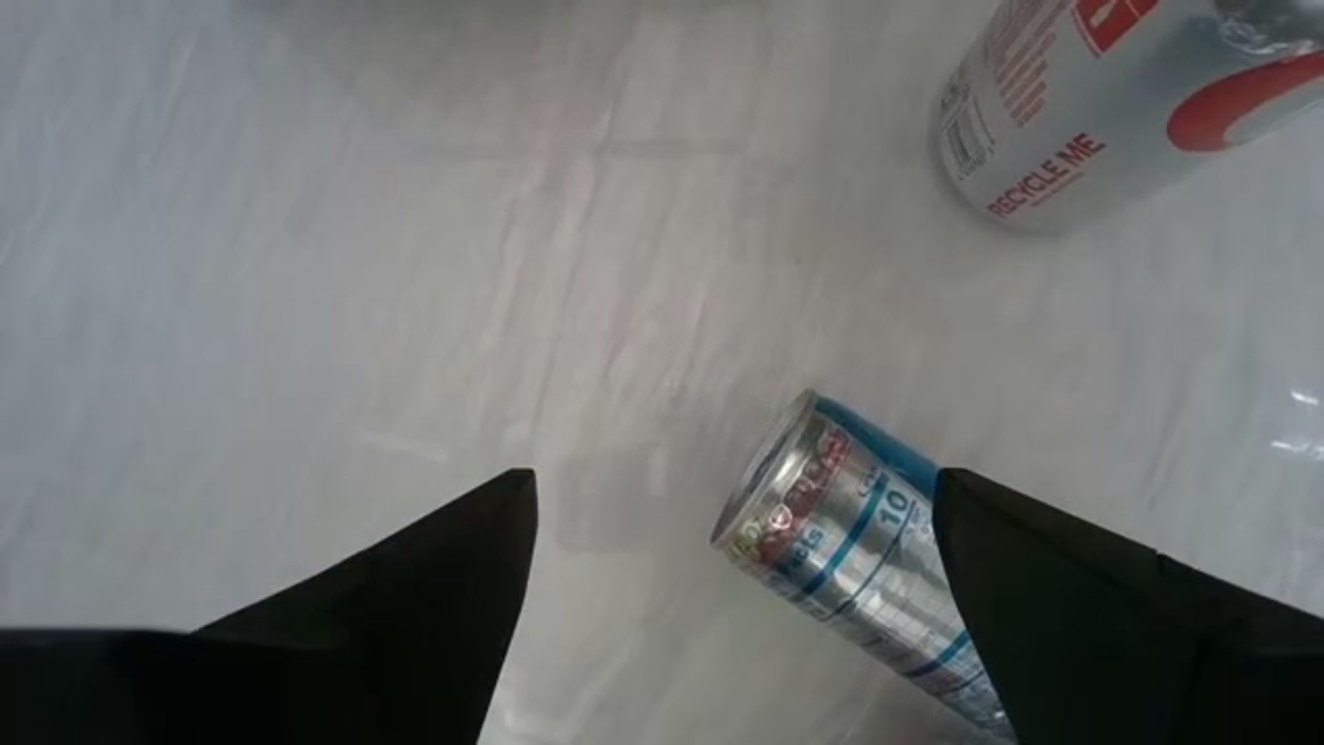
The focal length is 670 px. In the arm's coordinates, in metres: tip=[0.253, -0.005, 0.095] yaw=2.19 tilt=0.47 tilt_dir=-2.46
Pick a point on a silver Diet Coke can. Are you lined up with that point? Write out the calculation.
Silver Diet Coke can: at (1105, 90)
Where the gripper would land: (712, 478)
Error right in the picture ≈ 0.082 m
Error up in the picture ≈ 0.082 m
Picture right, in the arm's axes = (cos(yaw), sin(yaw)) = (cos(2.19), sin(2.19)) = (-0.580, 0.814)
Picture up, in the arm's axes = (-sin(yaw), cos(yaw)) = (-0.814, -0.580)
Move = error right * picture right + error up * picture up = 0.082 * (-0.580, 0.814) + 0.082 * (-0.814, -0.580) = (-0.114, 0.019) m
New position = tip + move = (0.253, -0.005) + (-0.114, 0.019) = (0.139, 0.014) m
Distance to move = sqrt((-0.114)^2 + 0.019^2) = 0.116 m
Lined up (within 0.02 m)? 0.116 >= 0.02, so no
